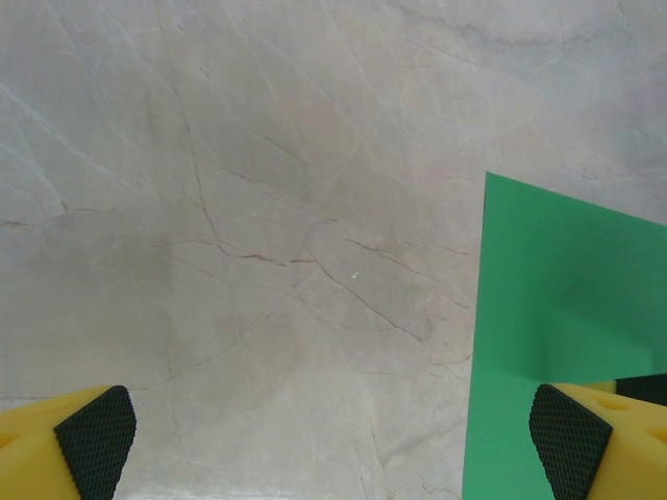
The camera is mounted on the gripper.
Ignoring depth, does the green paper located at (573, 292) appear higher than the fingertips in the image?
yes
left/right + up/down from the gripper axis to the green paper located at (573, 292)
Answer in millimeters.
132 mm to the right; 44 mm down
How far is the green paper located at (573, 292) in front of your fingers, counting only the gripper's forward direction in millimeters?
119 mm
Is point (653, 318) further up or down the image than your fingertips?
up
